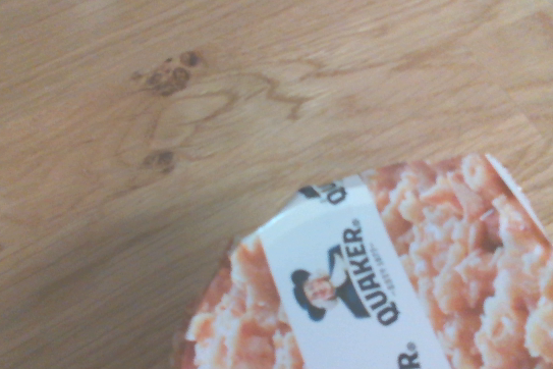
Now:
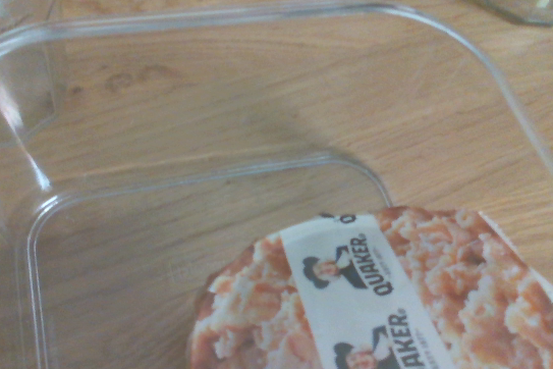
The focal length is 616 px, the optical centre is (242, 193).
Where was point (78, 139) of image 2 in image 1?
out of view
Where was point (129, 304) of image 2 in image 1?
out of view
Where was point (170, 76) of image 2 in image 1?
out of view
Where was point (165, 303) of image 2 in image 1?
out of view
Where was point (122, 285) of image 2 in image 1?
out of view
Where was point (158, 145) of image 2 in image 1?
out of view
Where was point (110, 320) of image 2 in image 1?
out of view
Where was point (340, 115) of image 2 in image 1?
out of view
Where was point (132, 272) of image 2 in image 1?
out of view
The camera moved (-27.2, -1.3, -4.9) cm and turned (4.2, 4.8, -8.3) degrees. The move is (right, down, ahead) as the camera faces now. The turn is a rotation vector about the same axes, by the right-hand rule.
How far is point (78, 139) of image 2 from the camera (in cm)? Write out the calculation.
Same point in image 1: out of view, so can't triangulate
Estimated depth ≈ 30.6 cm
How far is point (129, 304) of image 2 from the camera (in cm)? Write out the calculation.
Same point in image 1: out of view, so can't triangulate
Estimated depth ≈ 27.2 cm
